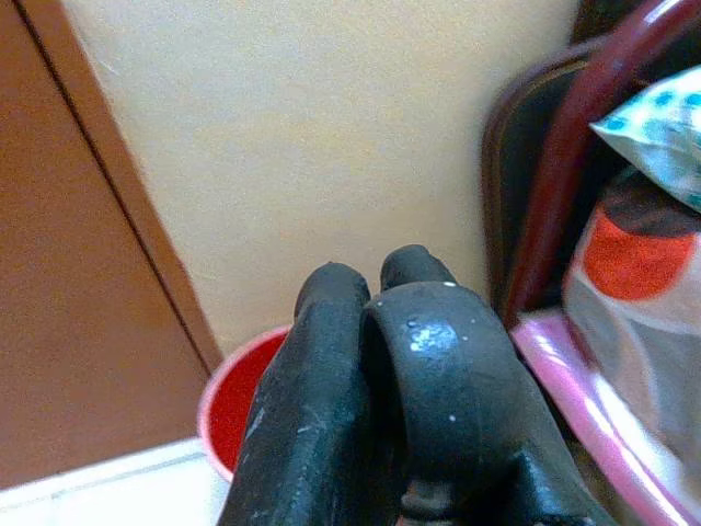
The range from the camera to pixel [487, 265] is 66.4 cm.
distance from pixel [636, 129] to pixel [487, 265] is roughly 30.1 cm
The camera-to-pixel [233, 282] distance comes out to 61.5 cm.
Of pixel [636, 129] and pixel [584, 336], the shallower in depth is pixel [636, 129].
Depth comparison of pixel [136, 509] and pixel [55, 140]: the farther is pixel [136, 509].
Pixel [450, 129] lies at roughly 52.9 cm from the camera.
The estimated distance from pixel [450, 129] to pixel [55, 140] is 42.9 cm.
